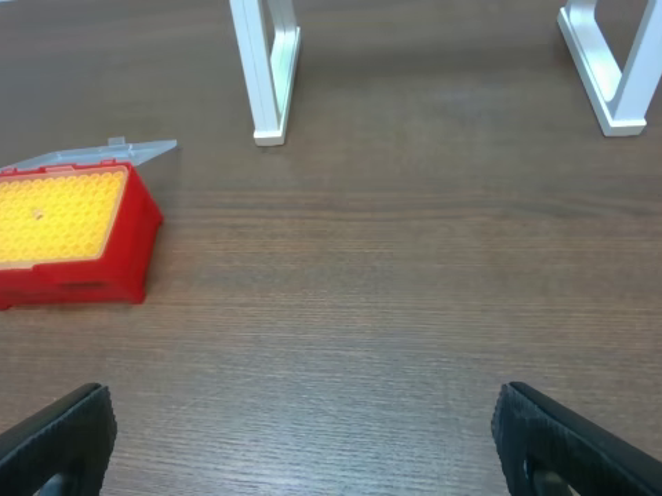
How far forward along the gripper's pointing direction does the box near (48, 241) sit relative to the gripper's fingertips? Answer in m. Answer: 0.190 m more.
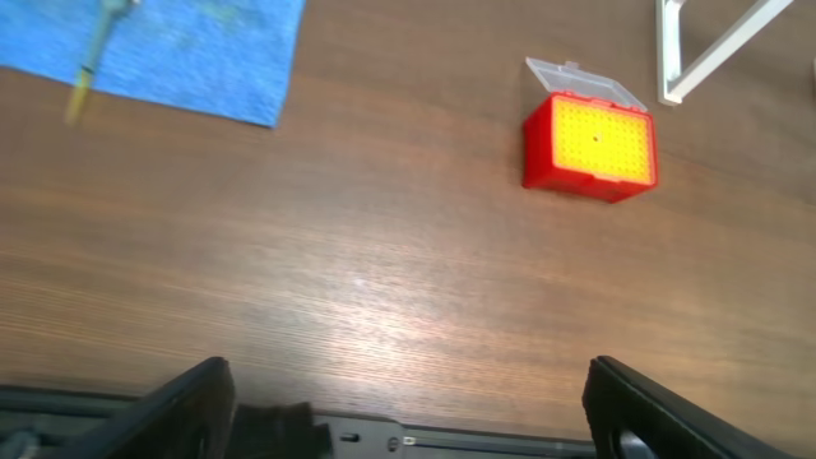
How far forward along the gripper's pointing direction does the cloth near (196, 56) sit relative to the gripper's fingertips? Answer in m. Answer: 0.345 m more.
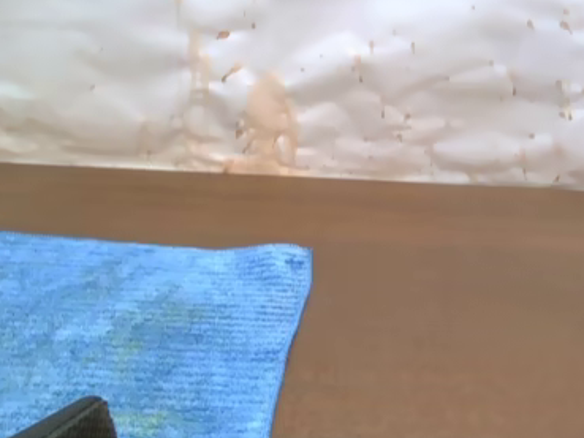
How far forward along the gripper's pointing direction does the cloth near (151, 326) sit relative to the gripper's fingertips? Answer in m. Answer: 0.227 m more.
